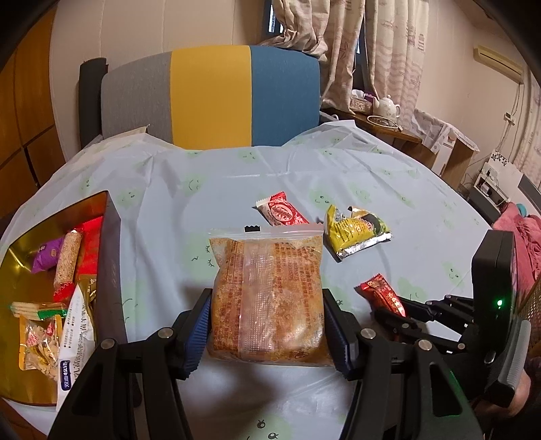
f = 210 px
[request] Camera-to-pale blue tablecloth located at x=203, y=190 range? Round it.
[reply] 32 cm
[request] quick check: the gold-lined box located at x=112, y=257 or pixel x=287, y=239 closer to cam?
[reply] pixel x=287, y=239
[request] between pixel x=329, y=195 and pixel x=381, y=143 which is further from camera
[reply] pixel x=381, y=143
